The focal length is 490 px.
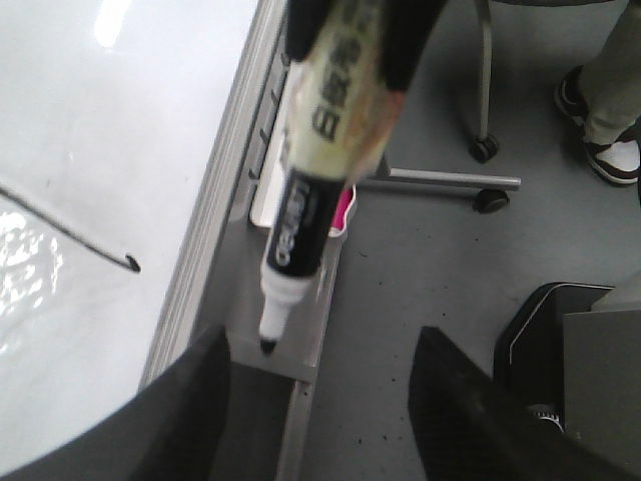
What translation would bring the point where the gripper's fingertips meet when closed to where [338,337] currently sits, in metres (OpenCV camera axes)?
(0.036, 0.215, 0.932)

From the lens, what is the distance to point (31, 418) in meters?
0.21

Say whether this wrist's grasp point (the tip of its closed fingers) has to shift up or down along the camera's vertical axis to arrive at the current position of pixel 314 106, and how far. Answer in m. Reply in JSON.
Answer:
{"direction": "up", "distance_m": 0.058}

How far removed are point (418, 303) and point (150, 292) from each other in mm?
852

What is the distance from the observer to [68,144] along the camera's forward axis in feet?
0.78

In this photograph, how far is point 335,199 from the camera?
4.66 inches

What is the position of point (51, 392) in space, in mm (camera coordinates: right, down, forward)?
(-117, 75, 217)

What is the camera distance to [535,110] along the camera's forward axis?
44.89 inches

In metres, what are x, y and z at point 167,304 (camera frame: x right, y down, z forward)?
(-0.078, 0.043, 0.253)

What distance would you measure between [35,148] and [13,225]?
0.120ft

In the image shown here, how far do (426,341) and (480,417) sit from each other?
0.091ft

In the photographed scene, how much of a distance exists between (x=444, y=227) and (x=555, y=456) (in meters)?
1.05

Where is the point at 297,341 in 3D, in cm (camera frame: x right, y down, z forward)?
(-2.7, 14.0, 57.5)

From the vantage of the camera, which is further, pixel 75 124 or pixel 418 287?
pixel 418 287

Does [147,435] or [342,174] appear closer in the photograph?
[147,435]

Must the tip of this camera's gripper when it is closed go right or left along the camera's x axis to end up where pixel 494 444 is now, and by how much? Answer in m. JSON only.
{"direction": "right", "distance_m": 0.025}

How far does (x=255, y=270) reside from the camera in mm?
446

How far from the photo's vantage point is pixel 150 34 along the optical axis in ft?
0.88

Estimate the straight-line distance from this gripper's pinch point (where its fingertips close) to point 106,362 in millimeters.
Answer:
157

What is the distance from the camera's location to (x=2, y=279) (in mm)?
213

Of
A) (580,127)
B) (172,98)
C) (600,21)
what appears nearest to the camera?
(172,98)

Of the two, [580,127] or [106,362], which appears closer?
[106,362]

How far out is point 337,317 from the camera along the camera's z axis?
106.4cm

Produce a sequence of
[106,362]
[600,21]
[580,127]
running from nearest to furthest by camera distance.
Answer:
[106,362] → [580,127] → [600,21]

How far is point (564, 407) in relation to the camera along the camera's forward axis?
0.75 m

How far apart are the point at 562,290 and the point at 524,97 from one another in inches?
19.26

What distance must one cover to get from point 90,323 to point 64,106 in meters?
0.10
